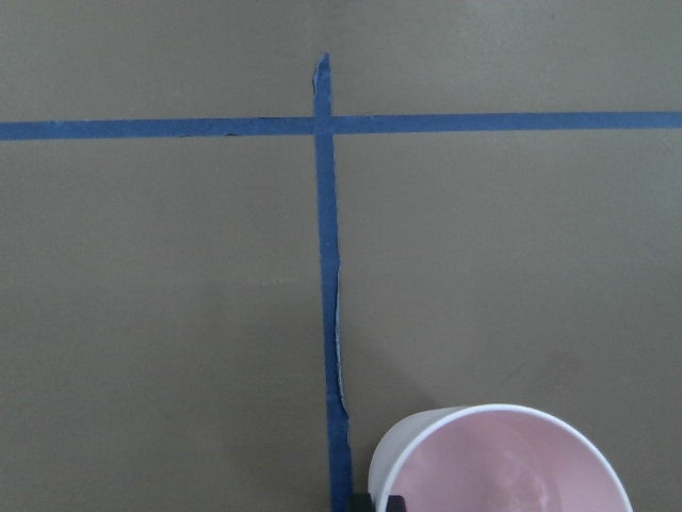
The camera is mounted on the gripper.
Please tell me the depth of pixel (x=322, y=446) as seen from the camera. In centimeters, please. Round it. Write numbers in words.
twenty-three centimetres
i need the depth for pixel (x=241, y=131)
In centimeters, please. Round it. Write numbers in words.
twenty-six centimetres
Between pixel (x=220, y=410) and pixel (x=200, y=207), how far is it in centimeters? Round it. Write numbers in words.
ten centimetres
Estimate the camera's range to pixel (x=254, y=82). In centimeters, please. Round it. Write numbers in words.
twenty-six centimetres
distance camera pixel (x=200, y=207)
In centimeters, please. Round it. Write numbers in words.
twenty-five centimetres
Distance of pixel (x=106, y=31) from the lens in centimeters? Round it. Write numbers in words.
twenty-six centimetres
